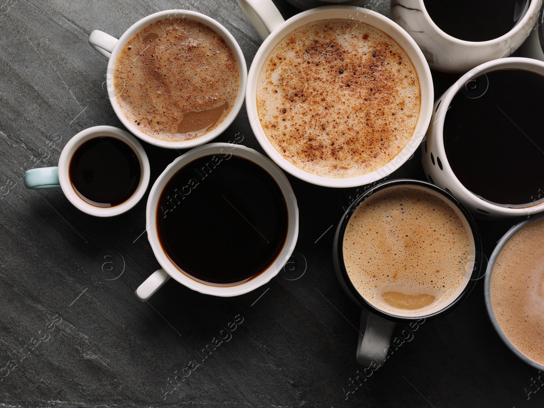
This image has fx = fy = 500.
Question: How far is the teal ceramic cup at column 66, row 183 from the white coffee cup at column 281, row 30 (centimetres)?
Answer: 16.4 cm

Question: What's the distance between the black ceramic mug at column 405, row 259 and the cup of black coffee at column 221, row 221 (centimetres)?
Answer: 11.6 cm

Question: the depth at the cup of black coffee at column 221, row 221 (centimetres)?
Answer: 33.3 cm

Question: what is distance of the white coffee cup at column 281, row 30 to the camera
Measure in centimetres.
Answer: 28.9 cm

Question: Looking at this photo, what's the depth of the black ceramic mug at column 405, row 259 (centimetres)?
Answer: 31.1 cm

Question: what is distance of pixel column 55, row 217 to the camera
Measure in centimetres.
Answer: 35.3 cm

